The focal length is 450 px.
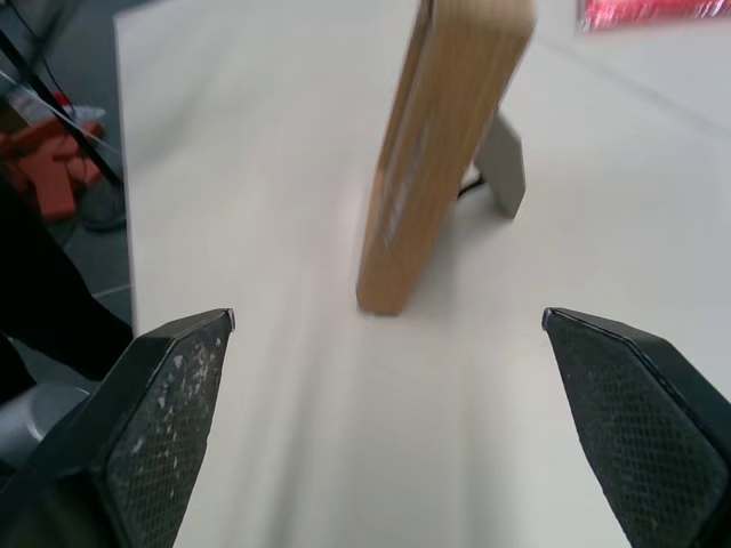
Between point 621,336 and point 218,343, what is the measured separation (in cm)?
7.5

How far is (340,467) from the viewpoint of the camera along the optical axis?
0.608 feet

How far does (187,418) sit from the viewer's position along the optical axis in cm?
7.6

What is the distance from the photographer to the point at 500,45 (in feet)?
0.407

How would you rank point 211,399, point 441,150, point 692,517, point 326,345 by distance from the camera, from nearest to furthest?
point 692,517 → point 211,399 → point 441,150 → point 326,345

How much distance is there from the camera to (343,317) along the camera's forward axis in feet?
0.742

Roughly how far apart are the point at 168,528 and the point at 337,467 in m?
0.127

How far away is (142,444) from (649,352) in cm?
7.8

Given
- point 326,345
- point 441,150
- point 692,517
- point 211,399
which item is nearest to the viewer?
point 692,517

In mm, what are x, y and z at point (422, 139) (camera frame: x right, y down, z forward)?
(21, -45, 151)

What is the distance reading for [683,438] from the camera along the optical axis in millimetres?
61

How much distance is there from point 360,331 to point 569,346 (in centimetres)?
13.6

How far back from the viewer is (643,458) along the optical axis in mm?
69

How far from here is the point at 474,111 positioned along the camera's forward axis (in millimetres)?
140

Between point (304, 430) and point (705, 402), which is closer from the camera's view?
point (705, 402)

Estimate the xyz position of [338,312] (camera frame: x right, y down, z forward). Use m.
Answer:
(-0.011, 0.019, 0.228)

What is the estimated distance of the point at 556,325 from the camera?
0.323 feet

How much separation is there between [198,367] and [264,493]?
0.127m

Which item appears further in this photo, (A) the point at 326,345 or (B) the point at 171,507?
(A) the point at 326,345

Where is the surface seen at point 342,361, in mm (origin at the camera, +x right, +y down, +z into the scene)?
(-8, 41, 213)

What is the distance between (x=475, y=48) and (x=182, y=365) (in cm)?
11.2

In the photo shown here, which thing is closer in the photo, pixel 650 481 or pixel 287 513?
pixel 650 481

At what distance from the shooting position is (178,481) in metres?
0.071
